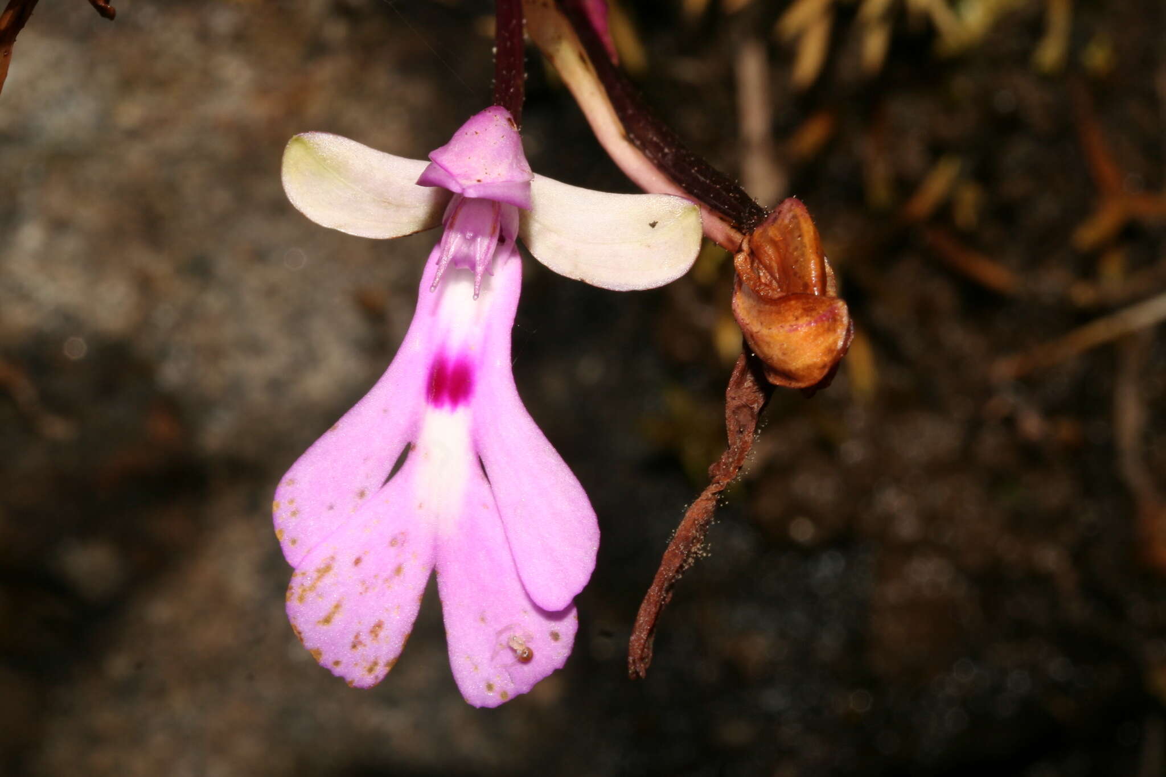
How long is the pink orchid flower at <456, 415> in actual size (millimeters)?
29
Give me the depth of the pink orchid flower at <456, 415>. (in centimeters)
7
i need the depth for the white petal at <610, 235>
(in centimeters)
6
